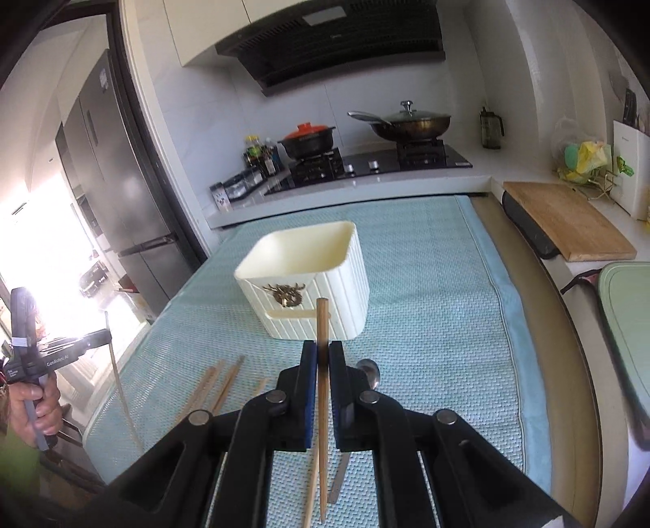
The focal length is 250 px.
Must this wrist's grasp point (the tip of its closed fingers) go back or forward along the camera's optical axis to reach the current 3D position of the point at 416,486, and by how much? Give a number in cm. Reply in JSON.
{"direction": "back", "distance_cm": 9.2}

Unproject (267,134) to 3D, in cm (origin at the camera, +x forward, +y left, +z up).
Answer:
(115.7, 29.0, 78.9)

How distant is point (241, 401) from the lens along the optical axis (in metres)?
0.304

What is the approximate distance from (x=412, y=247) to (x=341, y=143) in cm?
89.3

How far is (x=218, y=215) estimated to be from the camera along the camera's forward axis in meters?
0.891

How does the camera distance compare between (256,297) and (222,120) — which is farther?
(222,120)

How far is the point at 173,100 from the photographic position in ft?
2.188

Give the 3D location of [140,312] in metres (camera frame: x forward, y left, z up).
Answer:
(1.812, 1.624, -0.287)

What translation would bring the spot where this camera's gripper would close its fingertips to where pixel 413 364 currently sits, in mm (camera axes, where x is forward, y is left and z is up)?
(156, -114, -67)

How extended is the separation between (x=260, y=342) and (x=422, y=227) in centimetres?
41.8

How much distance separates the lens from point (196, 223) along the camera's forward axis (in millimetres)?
872

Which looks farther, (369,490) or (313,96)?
(313,96)

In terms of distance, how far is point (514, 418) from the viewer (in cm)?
17.9

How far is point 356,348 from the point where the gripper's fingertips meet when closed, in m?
0.215

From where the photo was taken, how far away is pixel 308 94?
38.47 inches

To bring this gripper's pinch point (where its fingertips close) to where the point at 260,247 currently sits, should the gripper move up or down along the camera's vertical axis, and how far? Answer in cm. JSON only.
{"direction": "up", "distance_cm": 8.9}

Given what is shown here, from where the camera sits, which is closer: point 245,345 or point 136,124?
point 245,345

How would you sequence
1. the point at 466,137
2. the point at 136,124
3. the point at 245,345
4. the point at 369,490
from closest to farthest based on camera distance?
1. the point at 369,490
2. the point at 245,345
3. the point at 136,124
4. the point at 466,137

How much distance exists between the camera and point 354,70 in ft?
2.773

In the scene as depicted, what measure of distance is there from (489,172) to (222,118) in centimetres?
114.6

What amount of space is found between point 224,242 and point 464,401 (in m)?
0.791

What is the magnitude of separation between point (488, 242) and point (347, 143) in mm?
938

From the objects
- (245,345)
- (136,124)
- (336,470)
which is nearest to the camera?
(336,470)

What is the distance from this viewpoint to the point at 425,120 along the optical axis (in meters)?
0.641

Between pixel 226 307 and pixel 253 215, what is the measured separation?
0.460 meters

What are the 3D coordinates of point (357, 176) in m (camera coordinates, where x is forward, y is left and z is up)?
(0.755, -0.119, 0.341)

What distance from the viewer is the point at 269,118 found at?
3.602ft
